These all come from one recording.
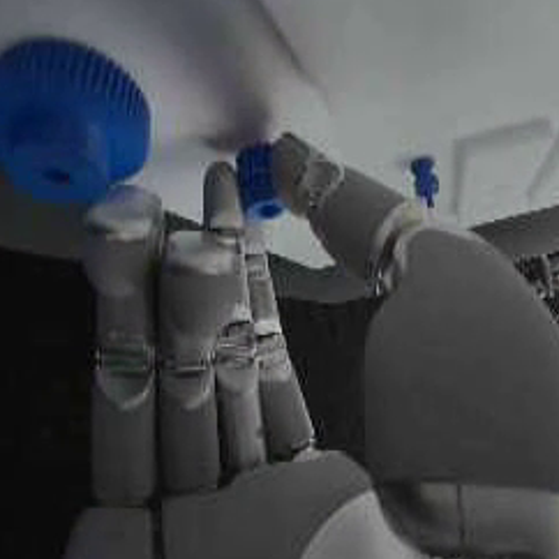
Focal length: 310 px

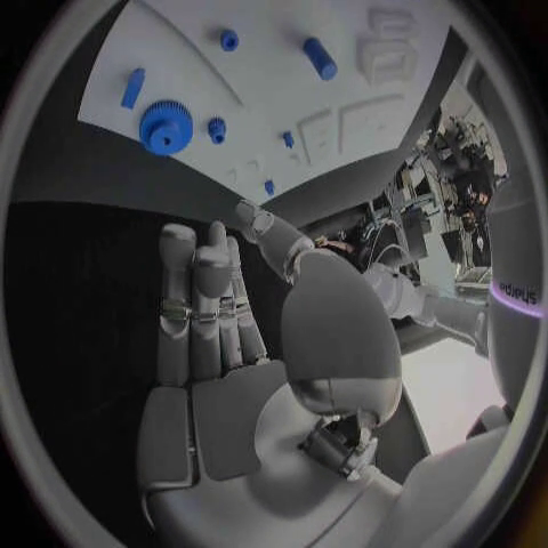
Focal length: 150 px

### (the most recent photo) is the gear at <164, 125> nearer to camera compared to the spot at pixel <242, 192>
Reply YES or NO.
YES

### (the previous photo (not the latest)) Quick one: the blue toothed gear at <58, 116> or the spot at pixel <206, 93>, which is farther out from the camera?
The more distant is the spot at pixel <206, 93>.

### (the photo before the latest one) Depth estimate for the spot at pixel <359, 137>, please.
About 131 millimetres from the camera.

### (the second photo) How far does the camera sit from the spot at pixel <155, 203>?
Somewhere near 242 millimetres.

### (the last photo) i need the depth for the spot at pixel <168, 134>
Depth: 113 millimetres.

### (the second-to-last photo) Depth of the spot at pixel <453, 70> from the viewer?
About 88 millimetres.

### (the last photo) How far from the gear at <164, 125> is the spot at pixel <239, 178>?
Roughly 171 millimetres in a straight line.

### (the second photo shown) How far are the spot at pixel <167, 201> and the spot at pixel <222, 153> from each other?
Around 146 millimetres.

